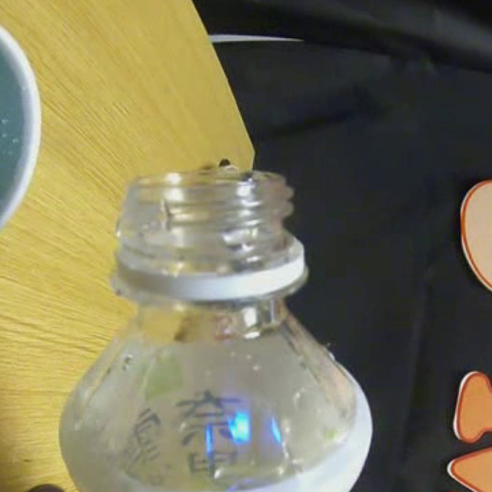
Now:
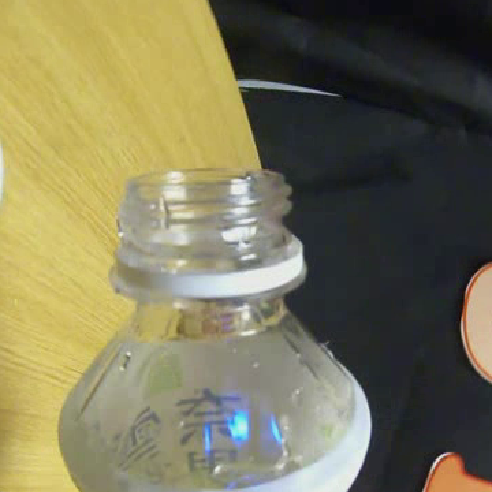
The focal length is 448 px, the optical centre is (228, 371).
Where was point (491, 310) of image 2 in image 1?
[489, 227]
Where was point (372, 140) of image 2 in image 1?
[338, 74]
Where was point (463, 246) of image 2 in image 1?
[451, 169]
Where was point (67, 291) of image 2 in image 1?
[81, 255]
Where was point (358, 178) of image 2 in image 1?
[332, 113]
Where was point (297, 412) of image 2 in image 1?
moved
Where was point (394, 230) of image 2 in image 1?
[379, 160]
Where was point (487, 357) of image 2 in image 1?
out of view
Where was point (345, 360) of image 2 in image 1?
[355, 293]
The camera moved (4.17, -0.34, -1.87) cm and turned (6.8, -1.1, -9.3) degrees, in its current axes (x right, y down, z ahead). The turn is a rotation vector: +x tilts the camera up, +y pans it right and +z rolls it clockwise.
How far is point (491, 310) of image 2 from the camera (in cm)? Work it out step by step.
In image 1: (489, 227)
Lens distortion: too large to triangulate
Estimated depth: about 69.3 cm
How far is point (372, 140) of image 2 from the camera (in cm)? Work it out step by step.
In image 1: (338, 74)
Lens distortion: too large to triangulate
Estimated depth: about 82.3 cm
